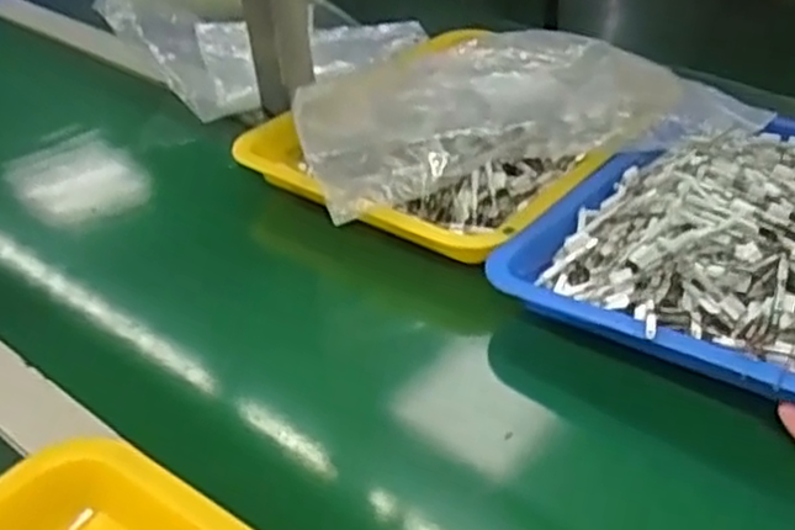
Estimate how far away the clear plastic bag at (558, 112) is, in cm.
73.1
